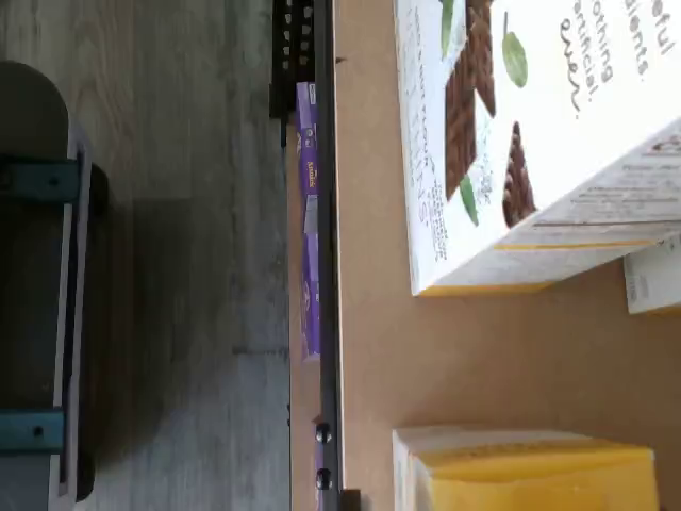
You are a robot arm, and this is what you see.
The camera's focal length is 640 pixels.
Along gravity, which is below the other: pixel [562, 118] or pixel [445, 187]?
pixel [445, 187]
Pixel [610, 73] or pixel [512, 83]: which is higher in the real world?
pixel [610, 73]
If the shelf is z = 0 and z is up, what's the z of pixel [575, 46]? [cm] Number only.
15.5
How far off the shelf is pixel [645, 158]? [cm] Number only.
16.0
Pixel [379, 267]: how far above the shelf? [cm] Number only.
0.0
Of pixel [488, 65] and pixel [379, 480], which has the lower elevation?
pixel [379, 480]
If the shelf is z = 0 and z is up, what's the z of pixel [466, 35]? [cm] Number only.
10.1
